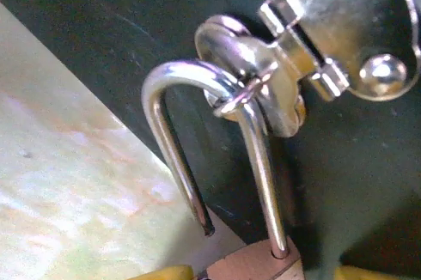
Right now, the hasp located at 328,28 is 2.6 in from the gripper tips.
